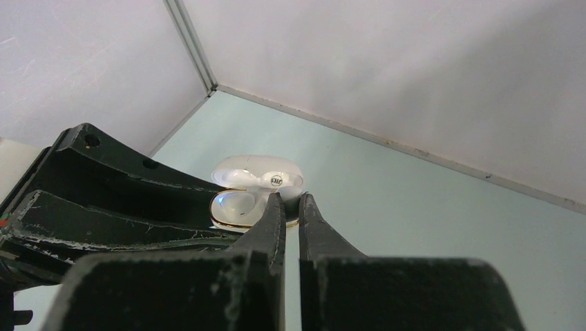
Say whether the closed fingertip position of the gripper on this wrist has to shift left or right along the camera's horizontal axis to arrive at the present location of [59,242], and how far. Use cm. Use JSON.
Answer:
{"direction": "left", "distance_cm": 10.5}

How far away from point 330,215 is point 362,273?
57.1 centimetres

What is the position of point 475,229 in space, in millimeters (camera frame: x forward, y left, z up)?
(542, -330, -115)

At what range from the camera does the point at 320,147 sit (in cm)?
69.9

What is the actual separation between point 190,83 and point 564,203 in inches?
36.19

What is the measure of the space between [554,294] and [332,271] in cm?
62.3

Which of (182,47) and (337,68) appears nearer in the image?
(337,68)

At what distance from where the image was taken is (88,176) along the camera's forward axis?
165mm

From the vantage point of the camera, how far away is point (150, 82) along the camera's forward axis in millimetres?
746

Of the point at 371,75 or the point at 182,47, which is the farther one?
the point at 182,47

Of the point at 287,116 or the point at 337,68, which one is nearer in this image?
the point at 337,68

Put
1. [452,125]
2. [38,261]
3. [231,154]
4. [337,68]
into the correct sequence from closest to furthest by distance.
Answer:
[38,261], [452,125], [337,68], [231,154]

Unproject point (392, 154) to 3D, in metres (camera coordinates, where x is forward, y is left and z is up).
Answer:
(0.662, -0.215, 0.028)

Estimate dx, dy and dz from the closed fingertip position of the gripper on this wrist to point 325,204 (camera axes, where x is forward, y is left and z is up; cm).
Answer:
(46.0, -6.1, -6.0)

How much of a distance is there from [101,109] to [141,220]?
64.3 cm

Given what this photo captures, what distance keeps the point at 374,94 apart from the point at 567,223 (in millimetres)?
419

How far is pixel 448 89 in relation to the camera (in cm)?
52.2

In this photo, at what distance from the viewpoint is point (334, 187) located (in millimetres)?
630

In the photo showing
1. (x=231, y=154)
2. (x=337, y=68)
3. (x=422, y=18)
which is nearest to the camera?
(x=422, y=18)

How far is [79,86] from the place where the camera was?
1.998 ft

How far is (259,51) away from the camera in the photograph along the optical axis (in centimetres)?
70.0

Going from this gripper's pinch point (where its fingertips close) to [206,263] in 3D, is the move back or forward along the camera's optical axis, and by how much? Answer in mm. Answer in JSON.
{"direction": "back", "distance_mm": 115}

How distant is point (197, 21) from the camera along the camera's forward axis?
2.399 feet

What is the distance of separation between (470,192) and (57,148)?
64.2 centimetres

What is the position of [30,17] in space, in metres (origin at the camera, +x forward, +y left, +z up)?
(0.506, 0.454, 0.256)

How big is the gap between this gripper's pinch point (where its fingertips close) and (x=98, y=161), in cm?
10.9

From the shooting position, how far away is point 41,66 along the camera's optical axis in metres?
0.54
